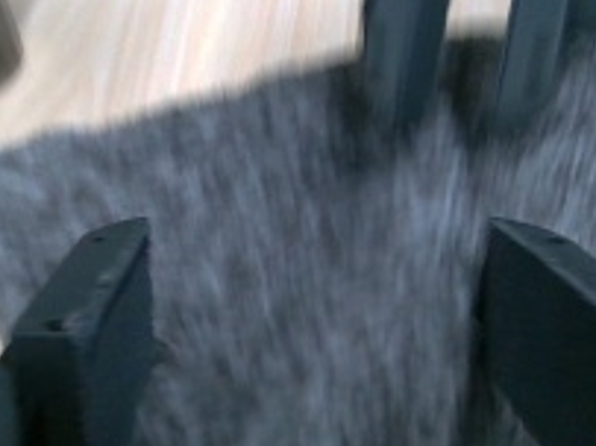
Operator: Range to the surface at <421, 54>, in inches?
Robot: 4.8 inches
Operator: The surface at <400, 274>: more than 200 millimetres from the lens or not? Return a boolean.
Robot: false
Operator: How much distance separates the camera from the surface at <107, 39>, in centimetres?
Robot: 33.9 centimetres
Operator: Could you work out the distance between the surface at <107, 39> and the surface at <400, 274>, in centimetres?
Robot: 26.6 centimetres
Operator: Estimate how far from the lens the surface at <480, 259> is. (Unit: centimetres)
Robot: 13.2 centimetres
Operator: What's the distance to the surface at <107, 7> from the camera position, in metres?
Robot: 0.356 metres
